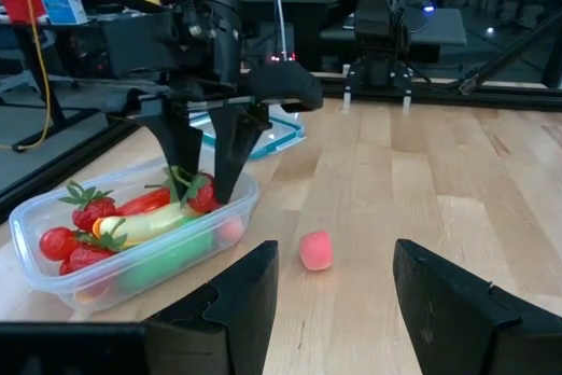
1. which is closer to the gripper fingertips, the small red fruit at (58, 242) or the pink ball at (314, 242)?
A. the pink ball
B. the small red fruit
A
2. Assuming the tupperware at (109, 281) stays put, should the red pepper be carried down or up in the picture to reach it?
A. down
B. up
A
3. In the wrist camera image, does the strawberry at (92, 199) need to be moved right or left to be at the pink ball?
A. right
B. left
A
4. Tell me: left or right, which way does the red pepper have to move in this photo to be in line with the gripper?
A. left
B. right
B
5. When the pink ball is moved to the tupperware, does it go right or left in the photo?
A. left
B. right
A
6. For the strawberry at (92, 199) to reach the tupperware, which vertical direction in the image does it need to move?
A. up
B. down
B
